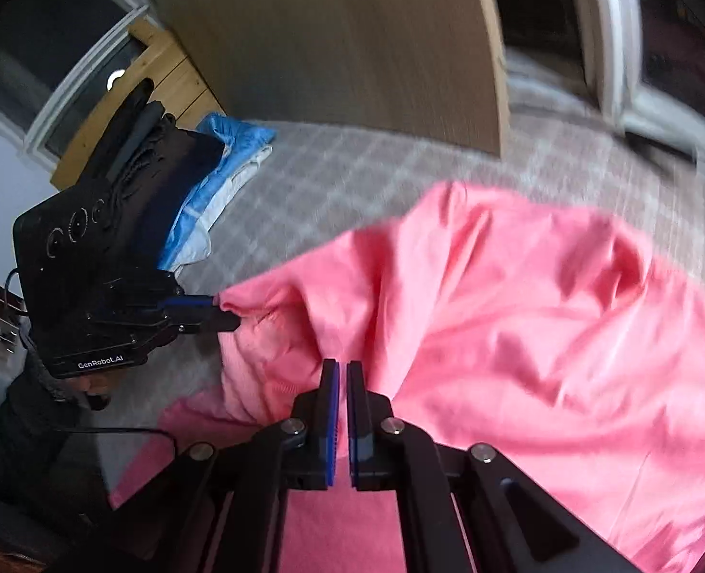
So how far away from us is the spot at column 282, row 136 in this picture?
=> Roughly 13.7 inches
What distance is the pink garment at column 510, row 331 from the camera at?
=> Roughly 5.5 inches
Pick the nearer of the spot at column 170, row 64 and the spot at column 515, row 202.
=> The spot at column 515, row 202
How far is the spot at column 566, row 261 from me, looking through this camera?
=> Roughly 5.6 inches
